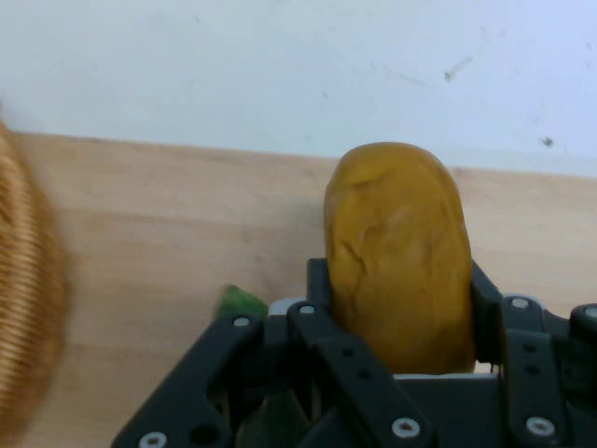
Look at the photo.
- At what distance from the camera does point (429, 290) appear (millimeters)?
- 162 millimeters.
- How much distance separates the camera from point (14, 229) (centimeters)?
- 28.2 centimeters.
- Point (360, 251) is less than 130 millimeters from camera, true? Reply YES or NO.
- NO.
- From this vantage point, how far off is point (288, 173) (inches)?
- 12.8 inches.
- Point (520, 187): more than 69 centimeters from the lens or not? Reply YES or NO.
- NO.
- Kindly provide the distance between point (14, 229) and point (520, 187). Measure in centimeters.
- 26.3 centimeters.
